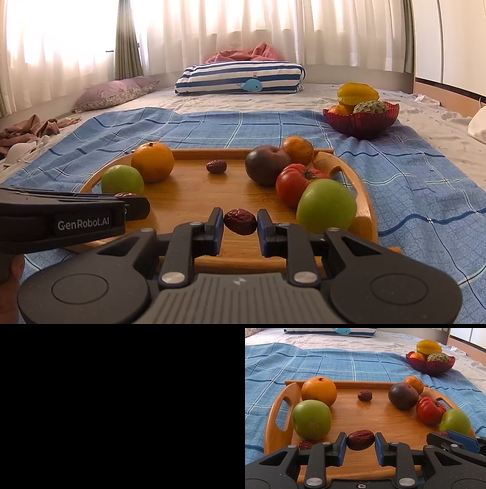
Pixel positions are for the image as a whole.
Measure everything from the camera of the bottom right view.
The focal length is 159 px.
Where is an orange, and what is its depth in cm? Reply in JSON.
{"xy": [319, 390], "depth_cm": 26.5}
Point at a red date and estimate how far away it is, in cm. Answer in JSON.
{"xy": [360, 442], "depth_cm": 14.5}
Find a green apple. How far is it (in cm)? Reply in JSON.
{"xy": [311, 419], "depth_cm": 19.8}
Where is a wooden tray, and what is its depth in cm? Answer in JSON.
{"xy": [373, 417], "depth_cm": 29.6}
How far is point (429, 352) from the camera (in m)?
0.60
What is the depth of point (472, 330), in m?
1.10
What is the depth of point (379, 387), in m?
0.39
